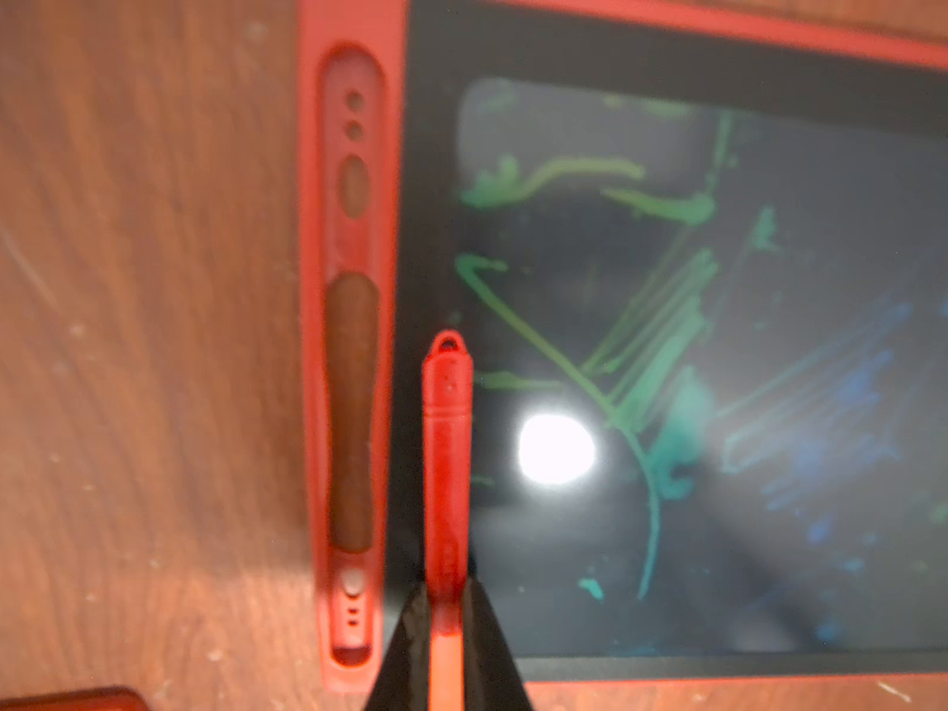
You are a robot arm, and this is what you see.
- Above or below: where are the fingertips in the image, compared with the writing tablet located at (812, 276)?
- The fingertips appear below the writing tablet located at (812, 276) in the image.
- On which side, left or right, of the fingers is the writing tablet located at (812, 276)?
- Going by the photo, right.
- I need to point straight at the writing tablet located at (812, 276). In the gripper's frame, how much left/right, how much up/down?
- It's 2.7 inches to the right and 2.7 inches up in the gripper's frame.
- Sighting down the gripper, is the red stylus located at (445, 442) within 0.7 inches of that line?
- no
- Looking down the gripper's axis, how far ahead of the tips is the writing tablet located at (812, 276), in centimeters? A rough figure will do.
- Looks like 1 centimeter.
